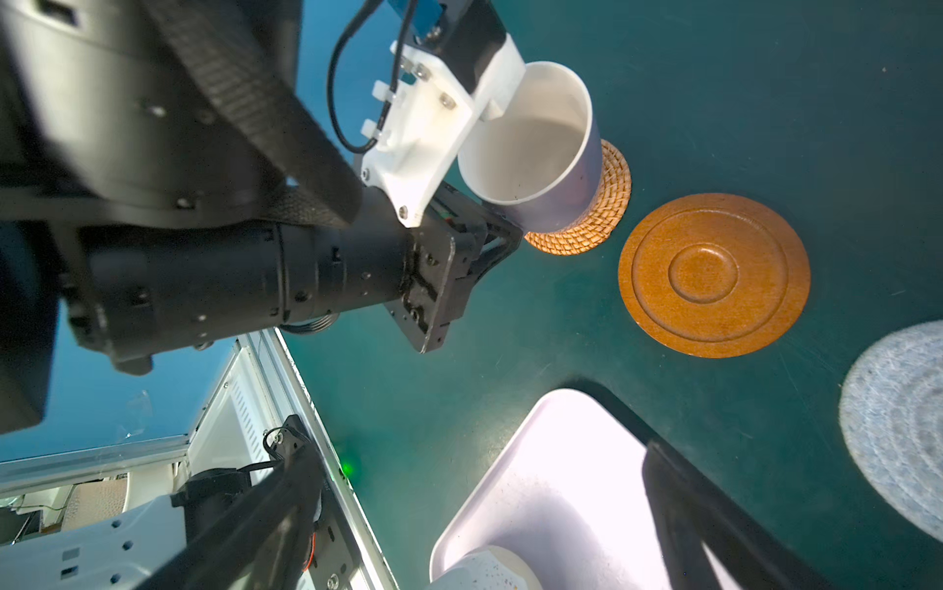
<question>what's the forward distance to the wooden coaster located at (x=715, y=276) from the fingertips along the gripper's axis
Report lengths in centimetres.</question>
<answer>14.3 cm</answer>
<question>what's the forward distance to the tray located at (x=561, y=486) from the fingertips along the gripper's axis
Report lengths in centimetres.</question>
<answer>10.1 cm</answer>
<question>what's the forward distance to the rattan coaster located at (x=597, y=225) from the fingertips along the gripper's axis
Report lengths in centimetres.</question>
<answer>20.9 cm</answer>
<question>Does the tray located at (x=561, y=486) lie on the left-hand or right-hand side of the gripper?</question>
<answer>Right</answer>
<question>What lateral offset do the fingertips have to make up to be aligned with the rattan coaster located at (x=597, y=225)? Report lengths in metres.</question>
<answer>Right 0.110 m</answer>
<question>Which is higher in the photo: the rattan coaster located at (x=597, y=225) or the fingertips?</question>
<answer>The rattan coaster located at (x=597, y=225)</answer>
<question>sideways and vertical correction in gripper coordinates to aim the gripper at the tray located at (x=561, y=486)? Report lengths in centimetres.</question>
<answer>Right 7.2 cm and down 17.1 cm</answer>
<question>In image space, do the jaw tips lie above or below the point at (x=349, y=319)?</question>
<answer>Below</answer>
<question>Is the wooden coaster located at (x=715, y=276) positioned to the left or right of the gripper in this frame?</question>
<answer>Right</answer>
